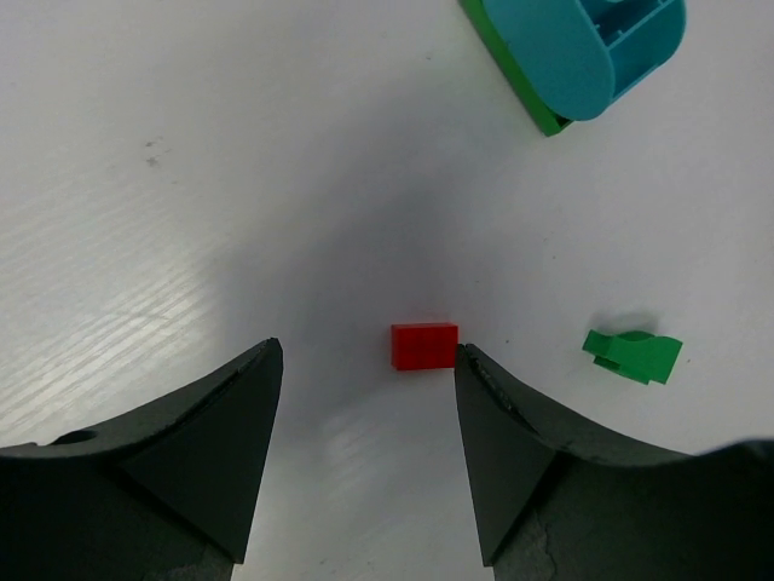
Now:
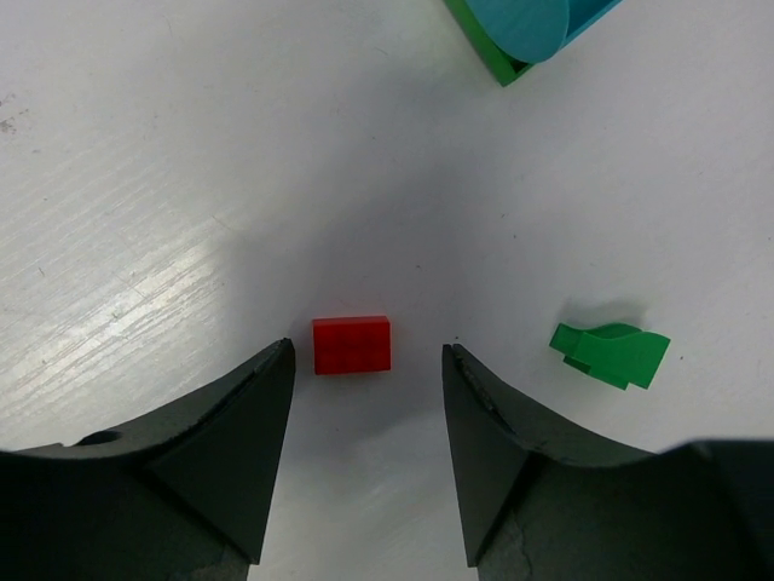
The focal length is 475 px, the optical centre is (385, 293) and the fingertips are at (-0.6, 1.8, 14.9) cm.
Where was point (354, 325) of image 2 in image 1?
[429, 329]
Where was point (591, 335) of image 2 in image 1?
[621, 339]
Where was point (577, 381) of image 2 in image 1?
[607, 379]
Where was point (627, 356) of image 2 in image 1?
[649, 356]
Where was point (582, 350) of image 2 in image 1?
[613, 351]
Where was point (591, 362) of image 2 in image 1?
[621, 361]
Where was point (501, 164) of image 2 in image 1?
[543, 198]
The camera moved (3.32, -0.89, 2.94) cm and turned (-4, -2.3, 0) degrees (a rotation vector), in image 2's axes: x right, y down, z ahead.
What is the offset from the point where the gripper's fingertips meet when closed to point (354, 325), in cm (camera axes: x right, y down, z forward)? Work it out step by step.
Match in image 1: (429, 329)
Lens distortion: small
Without the rotation = (429, 329) rotated by (4, 2.3, 0) degrees = (448, 296)
Disparity in x = 448 - 354 = 94 px
Pixels from centre = 448 - 385 = 63 px
Depth = (focal length × move right - pixels from centre × move ahead) / disparity = (475 × 3.32 - 63 × 2.94) / 94 = (1577 - 185.22) / 94 = 1391.78 / 94 = 14.8 cm
Right of the camera = (x - centre x) × depth / focal length = (354 - 385) × 14.8 / 475 = -1.0 cm
Down from the camera = (y - centre y) × depth / focal length = (325 - 293) × 14.8 / 475 = 1.0 cm
From the fingertips = (right, down, depth) - fingertips = (-1.0, 1.0, 14.8) - (-0.6, 1.8, 14.9) = (-0.4, -0.8, -0.1) cm
Is that point where the fingertips would close? maybe
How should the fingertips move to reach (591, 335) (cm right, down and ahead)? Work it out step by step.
Match in image 1: (621, 339)
Lens distortion: small
Without the rotation = (621, 339) rotated by (4, 2.3, 0) degrees = (644, 306)
Disparity in x = 644 - 591 = 53 px
Pixels from centre = 644 - 385 = 259 px
Depth = (focal length × move right - pixels from centre × move ahead) / disparity = (475 × 3.32 - 259 × 2.94) / 53 = (1577 - 761.46) / 53 = 815.54 / 53 = 15.4 cm
Right of the camera = (x - centre x) × depth / focal length = (591 - 385) × 15.4 / 475 = 6.7 cm
Down from the camera = (y - centre y) × depth / focal length = (335 - 293) × 15.4 / 475 = 1.4 cm
From the fingertips = (right, down, depth) - fingertips = (6.7, 1.4, 15.4) - (-0.6, 1.8, 14.9) = (7.3, -0.4, 0.5) cm
Is that point where the fingertips would close? no
